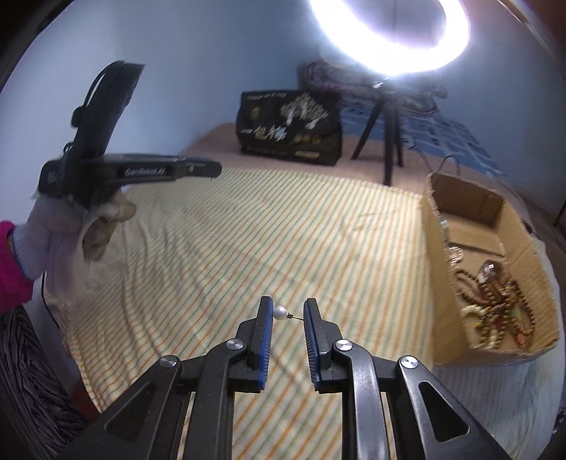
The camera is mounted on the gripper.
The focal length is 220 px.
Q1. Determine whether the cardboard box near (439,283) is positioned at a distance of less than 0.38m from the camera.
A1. yes

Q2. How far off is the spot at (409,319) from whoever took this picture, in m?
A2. Approximately 0.183m.

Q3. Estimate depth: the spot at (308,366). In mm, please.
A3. It's 167mm away.

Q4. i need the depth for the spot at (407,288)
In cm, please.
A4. 20.6cm or so.

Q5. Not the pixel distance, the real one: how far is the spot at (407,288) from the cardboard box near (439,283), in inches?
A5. Straight line: 1.5in.

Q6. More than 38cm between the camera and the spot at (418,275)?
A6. no

